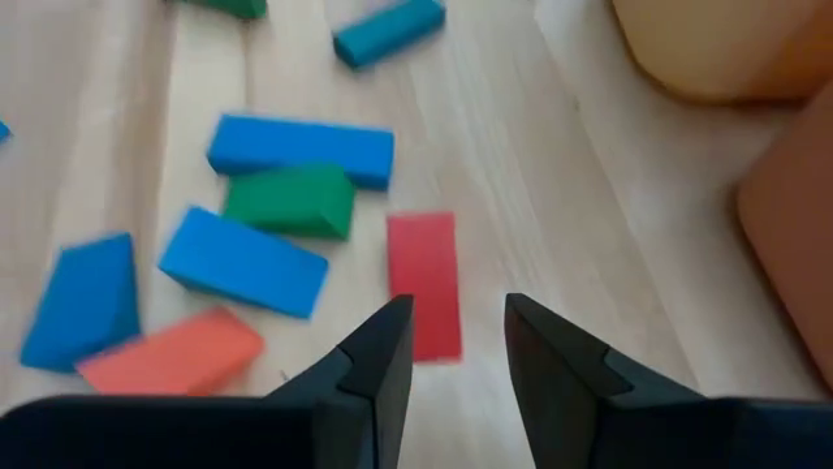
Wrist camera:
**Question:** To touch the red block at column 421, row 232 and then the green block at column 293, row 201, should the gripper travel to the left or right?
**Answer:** left

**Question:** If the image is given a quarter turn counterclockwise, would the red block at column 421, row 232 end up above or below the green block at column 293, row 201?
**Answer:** above

